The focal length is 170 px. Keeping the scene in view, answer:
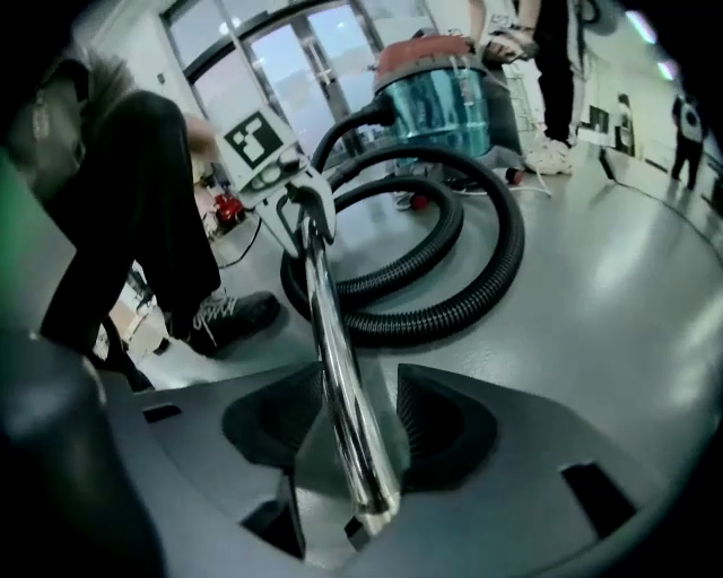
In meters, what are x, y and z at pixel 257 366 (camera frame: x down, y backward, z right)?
(0.150, -0.273, -0.177)

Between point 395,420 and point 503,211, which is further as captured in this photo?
point 503,211

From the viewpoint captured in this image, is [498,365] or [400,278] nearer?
[498,365]

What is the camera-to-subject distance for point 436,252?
232mm

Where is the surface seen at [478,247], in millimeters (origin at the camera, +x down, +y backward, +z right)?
(-67, -276, 228)

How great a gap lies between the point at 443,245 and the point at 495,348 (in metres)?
0.15

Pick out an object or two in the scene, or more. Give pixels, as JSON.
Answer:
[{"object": "tube", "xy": [333, 338]}]

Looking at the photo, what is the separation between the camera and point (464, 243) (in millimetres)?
298

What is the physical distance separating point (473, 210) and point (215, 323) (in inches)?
24.58

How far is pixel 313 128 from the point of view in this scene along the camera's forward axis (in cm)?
193.1

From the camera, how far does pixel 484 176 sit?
9.86 inches

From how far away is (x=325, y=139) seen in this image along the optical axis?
0.40 metres

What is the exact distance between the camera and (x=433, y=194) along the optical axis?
29.9 cm

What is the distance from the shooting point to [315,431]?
0.558ft

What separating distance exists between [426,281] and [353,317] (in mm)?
137

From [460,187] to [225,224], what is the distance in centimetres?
279.2

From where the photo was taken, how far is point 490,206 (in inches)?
13.70
